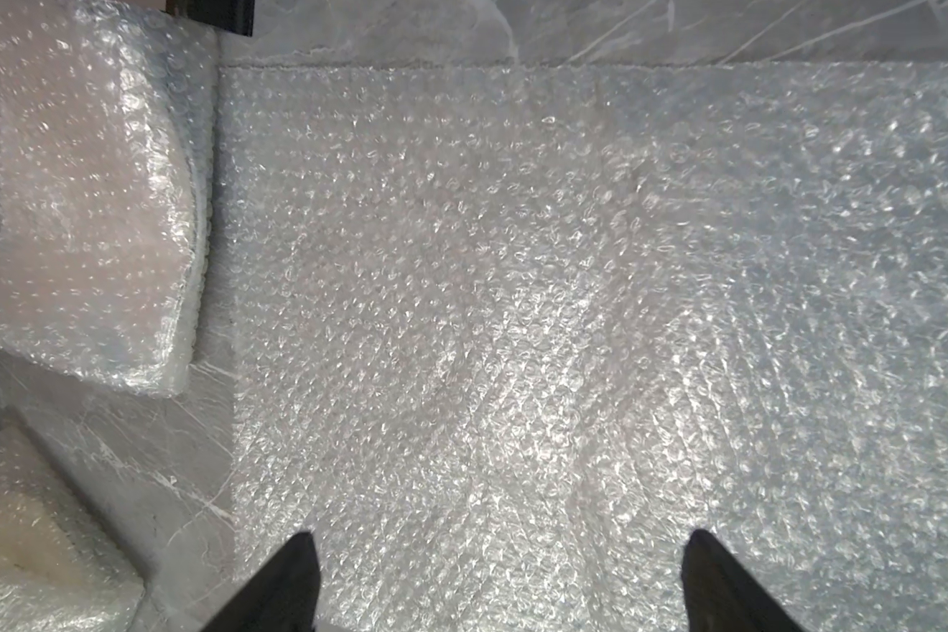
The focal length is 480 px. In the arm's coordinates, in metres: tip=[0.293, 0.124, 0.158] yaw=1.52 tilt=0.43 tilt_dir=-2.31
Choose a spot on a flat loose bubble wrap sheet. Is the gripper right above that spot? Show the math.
Flat loose bubble wrap sheet: at (646, 309)
Going straight down, the gripper lands at: (608, 337)
Gap right in the image ≈ 0.016 m
Gap up in the image ≈ 0.014 m
Image right, in the arm's axes = (cos(yaw), sin(yaw)) = (cos(1.52), sin(1.52)) = (0.051, 0.999)
Image up, in the arm's axes = (-sin(yaw), cos(yaw)) = (-0.999, 0.051)
Move = gap right × image right + gap up × image up = 0.016 × (0.051, 0.999) + 0.014 × (-0.999, 0.051) = (-0.013, 0.017) m
New position = tip + move = (0.293, 0.124) + (-0.013, 0.017) = (0.280, 0.141) m
Distance to move = √((-0.013)² + 0.017²) = 0.021 m
Lined up (within 0.02 m)? 0.021 ≥ 0.02, so no
